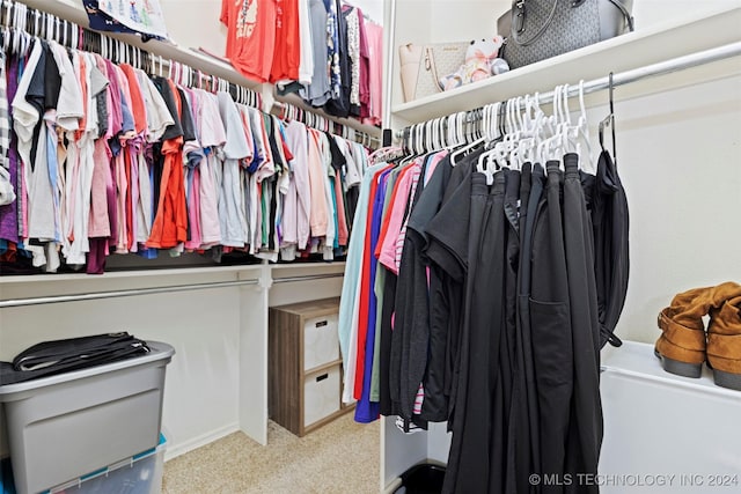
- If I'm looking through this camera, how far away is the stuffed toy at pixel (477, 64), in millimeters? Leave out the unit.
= 1270
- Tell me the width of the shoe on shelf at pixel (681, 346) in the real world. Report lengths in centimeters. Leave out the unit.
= 11.5
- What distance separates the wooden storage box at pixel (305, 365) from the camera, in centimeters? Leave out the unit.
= 200.3
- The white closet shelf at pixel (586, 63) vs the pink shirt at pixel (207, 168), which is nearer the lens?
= white closet shelf
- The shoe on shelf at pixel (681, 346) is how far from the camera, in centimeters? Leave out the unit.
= 94.9
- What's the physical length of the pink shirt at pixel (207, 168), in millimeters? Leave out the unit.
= 550
